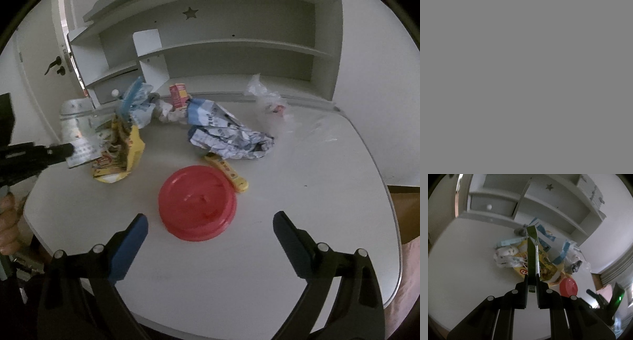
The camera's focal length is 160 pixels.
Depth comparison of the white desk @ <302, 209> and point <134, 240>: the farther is the white desk @ <302, 209>.
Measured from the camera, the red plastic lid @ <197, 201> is 15.5 cm away.
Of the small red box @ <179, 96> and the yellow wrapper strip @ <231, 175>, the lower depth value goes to the yellow wrapper strip.
